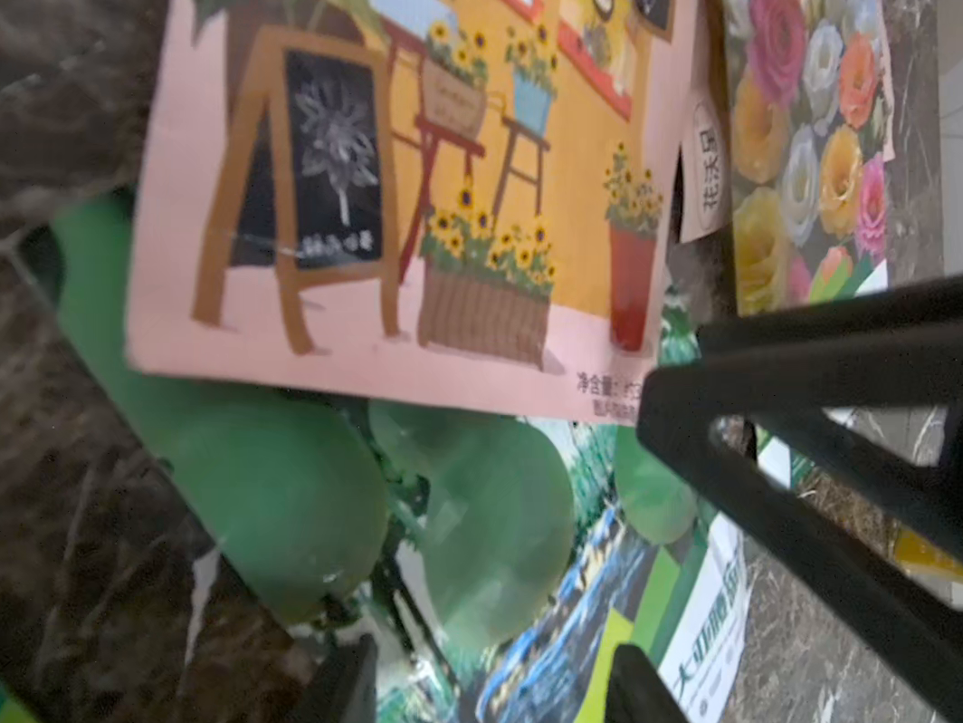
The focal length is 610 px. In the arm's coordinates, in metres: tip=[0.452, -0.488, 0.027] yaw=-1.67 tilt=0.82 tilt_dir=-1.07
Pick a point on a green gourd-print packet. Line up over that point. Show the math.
Green gourd-print packet: pixel (466, 527)
Going straight down, the gripper lands at: (429, 642)
Offset right in the image ≈ 0.008 m
Offset up in the image ≈ 0.018 m
Image right, in the arm's axes = (cos(yaw), sin(yaw)) = (cos(-1.67), sin(-1.67)) = (-0.099, -0.995)
Image up, in the arm's axes = (-sin(yaw), cos(yaw)) = (0.995, -0.099)
Move = offset right × image right + offset up × image up = 0.008 × (-0.099, -0.995) + 0.018 × (0.995, -0.099) = (0.017, -0.010) m
New position = tip + move = (0.452, -0.488) + (0.017, -0.010) = (0.469, -0.498) m
Length of the move = √(0.017² + (-0.010)²) = 0.01972 m
Lined up before the move (within 0.02 m)? 0.01972 < 0.02, so yes
